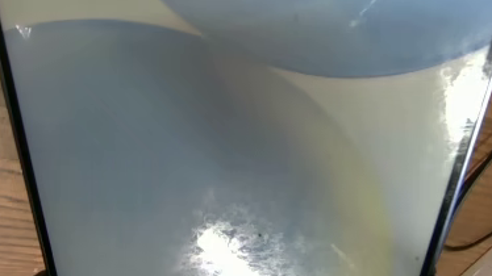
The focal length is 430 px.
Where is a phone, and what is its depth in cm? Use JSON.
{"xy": [250, 50], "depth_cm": 6.3}
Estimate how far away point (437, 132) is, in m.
0.067
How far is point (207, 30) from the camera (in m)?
0.062
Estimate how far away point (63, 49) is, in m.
0.064
